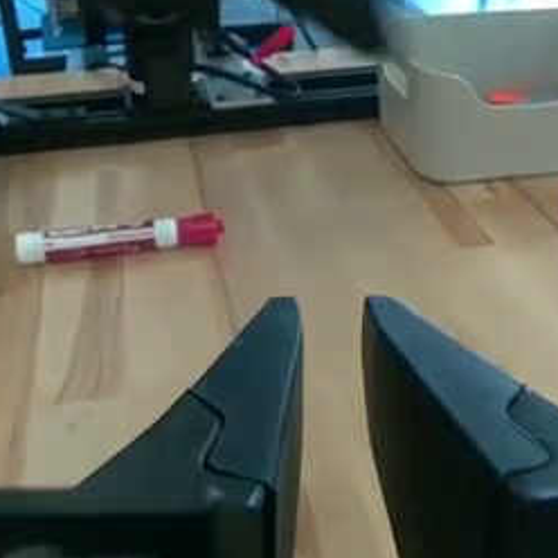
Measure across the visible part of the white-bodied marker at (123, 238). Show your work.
Physical span ≈ 12.2 cm
Edges: (14, 250), (224, 227)
Span in the image = √((224 − 14)² + (250 − 227)²) = 211 px
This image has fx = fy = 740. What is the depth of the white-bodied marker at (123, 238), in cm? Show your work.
Depth = focal length × physical span ÷ span in the image = 740 × 12.2 ÷ 211 = 42.8 cm
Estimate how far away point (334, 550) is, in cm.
26.6
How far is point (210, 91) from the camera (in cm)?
60.8
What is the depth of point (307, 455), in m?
0.303
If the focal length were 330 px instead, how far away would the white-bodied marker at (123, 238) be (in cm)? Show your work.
Depth = focal length × physical span ÷ span in the image = 330 × 12.2 ÷ 211 = 19.1 cm
